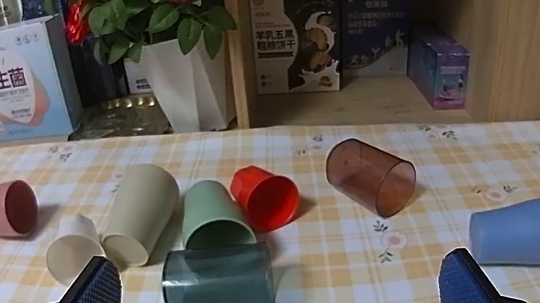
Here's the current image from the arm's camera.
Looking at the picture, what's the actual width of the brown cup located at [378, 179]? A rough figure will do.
0.07 meters
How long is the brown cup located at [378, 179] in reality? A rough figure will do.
0.11 meters
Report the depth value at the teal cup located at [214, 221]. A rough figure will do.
0.43 meters
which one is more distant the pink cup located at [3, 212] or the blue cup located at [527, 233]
the pink cup
